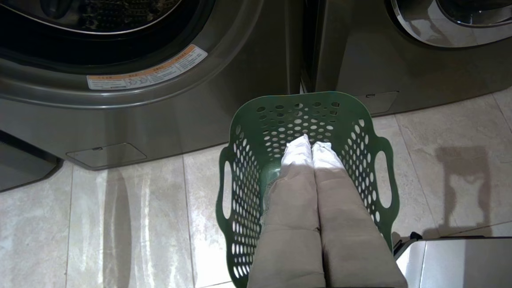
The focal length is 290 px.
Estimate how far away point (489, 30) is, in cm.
55.6
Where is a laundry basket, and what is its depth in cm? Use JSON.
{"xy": [248, 177], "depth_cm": 67.6}
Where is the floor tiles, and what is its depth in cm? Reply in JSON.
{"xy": [111, 230], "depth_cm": 78.1}
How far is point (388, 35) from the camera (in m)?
0.552
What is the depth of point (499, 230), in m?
0.762
